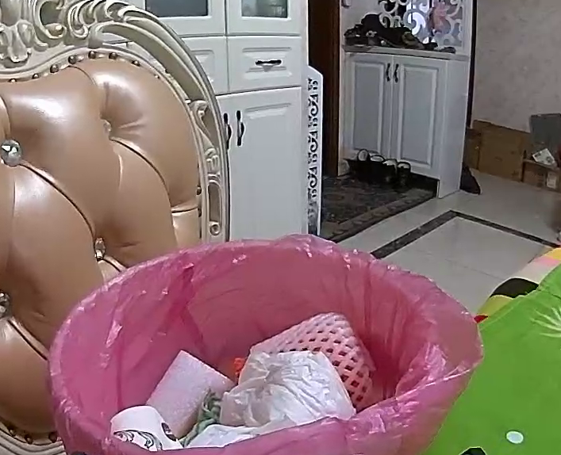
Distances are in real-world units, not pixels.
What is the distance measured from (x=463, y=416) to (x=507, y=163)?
13.103 feet

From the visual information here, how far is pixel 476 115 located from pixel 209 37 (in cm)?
321.0

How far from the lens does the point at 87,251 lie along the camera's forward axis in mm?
439

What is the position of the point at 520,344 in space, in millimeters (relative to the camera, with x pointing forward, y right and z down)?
(328, 180, 81)

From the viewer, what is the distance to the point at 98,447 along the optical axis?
0.625 feet

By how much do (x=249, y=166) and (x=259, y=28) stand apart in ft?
1.735

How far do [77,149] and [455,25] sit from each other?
3266 mm

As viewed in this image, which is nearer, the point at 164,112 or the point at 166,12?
the point at 164,112

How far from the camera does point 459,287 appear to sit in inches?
80.89

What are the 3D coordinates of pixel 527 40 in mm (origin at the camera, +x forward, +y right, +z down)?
(3509, 2003, -1653)

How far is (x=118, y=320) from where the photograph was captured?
34.0cm

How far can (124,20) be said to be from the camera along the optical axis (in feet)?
1.828

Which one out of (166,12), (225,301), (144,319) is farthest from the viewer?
(166,12)

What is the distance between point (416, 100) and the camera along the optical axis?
3138 mm

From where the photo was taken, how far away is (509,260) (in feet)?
7.644

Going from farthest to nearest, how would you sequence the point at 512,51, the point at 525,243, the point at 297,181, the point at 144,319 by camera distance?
the point at 512,51, the point at 525,243, the point at 297,181, the point at 144,319

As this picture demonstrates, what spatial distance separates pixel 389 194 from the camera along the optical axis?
3.181m

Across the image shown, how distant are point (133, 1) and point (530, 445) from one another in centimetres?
148.8

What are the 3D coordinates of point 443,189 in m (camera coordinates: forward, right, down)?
(3.268, 1.122, -0.291)

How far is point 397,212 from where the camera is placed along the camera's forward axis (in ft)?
9.556

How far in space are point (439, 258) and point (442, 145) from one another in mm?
1118

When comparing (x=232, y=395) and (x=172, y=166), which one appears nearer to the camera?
(x=232, y=395)

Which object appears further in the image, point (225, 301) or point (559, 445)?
point (225, 301)
